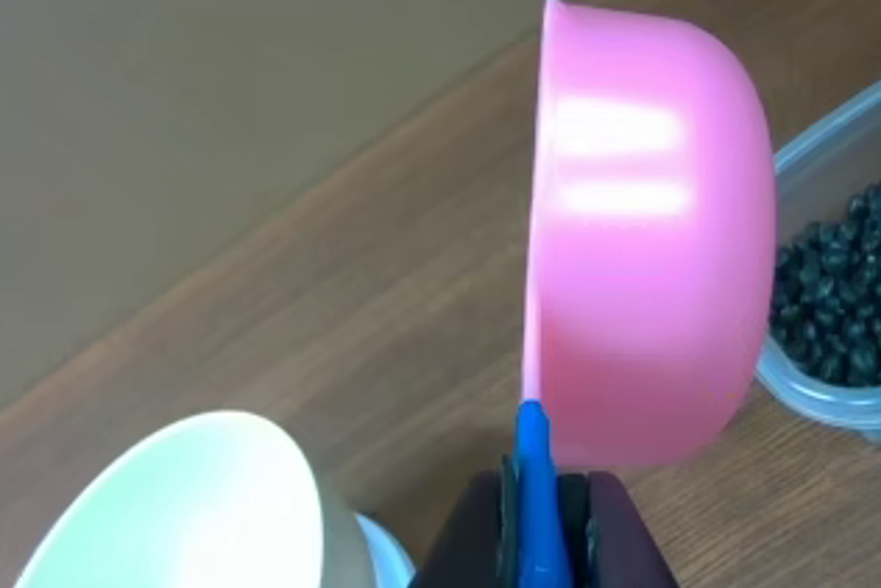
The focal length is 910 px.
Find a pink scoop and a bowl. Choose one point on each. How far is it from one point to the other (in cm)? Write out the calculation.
Pink scoop: pixel (642, 229), depth ≈ 9.7 cm
Bowl: pixel (196, 550), depth ≈ 39.8 cm
Gap in the image plane ≈ 22.8 cm
Depth gap = 39.8 - 9.7 = 30.1 cm
Total distance = sqrt(gap in the image plane^2 + depth gap^2) = sqrt(22.8^2 + 30.1^2) = 37.8 cm
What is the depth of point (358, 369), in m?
0.506
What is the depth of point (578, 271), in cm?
9.6
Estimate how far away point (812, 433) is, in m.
0.360
